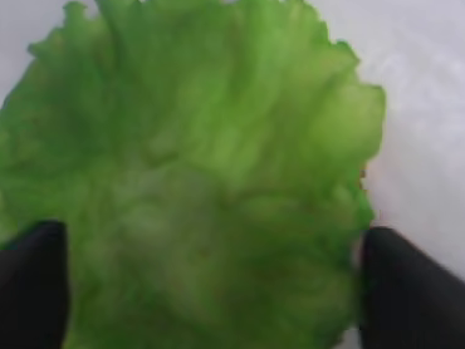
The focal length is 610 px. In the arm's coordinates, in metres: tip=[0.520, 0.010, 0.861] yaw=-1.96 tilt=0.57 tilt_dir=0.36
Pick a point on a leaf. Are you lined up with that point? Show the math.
Leaf: at (182, 176)
Spot straight below the gripper: (257, 240)
Error right in the picture ≈ -0.020 m
Error up in the picture ≈ 0.014 m
Picture right, in the arm's axes = (cos(yaw), sin(yaw)) = (cos(-1.96), sin(-1.96)) = (-0.379, -0.925)
Picture up, in the arm's axes = (-sin(yaw), cos(yaw)) = (0.925, -0.379)
Move = error right × picture right + error up × picture up = -0.020 × (-0.379, -0.925) + 0.014 × (0.925, -0.379) = (0.021, 0.013) m
Target = tip + move = (0.520, 0.010) + (0.021, 0.013) = (0.541, 0.023) m
Distance to move = √(0.021² + 0.013²) = 0.025 m
Lined up (within 0.02 m)? 0.025 ≥ 0.02, so no
